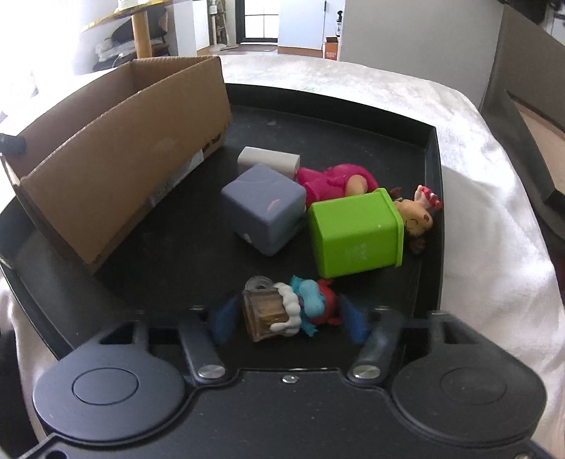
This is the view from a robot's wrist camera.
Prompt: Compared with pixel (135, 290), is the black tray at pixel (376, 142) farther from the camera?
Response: yep

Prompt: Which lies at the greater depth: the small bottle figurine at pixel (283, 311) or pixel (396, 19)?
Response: pixel (396, 19)

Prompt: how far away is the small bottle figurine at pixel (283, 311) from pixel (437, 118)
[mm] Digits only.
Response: 402

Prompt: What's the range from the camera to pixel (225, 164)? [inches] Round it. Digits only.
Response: 9

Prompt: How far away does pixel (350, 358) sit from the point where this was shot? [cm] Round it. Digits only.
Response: 13

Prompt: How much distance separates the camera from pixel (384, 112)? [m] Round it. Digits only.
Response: 0.26

